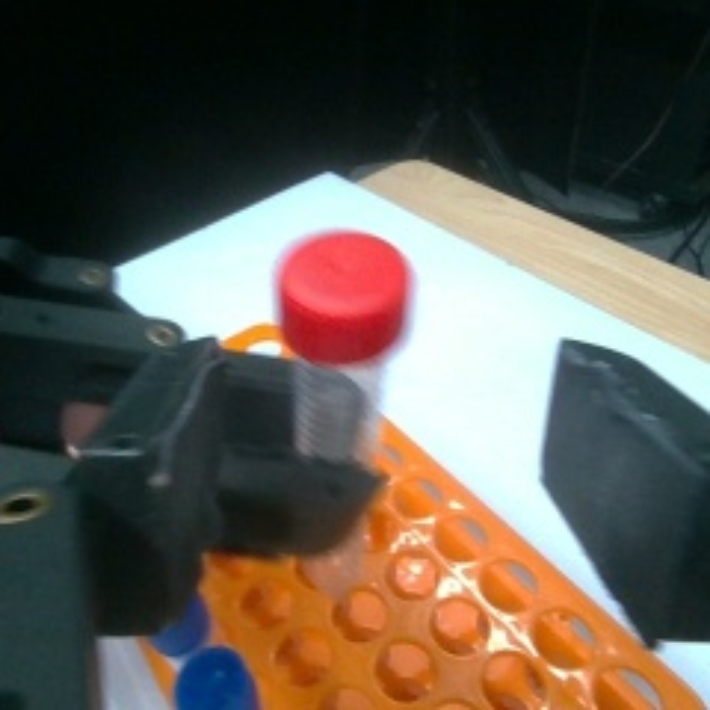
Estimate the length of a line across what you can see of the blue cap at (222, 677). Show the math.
Real size ≈ 1.5 cm
Opposite edges: (178, 677), (249, 677)
Apparent size = 249 - 178 = 71 px
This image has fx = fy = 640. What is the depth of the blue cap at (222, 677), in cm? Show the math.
Depth = focal length · real size / apparent size = 640 · 1.5 / 71 = 13.5 cm
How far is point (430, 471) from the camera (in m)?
0.247
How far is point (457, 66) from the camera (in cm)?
140.6
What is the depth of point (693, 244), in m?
1.464
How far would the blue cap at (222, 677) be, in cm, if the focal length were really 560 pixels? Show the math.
Depth = focal length · real size / apparent size = 560 · 1.5 / 71 = 11.8 cm
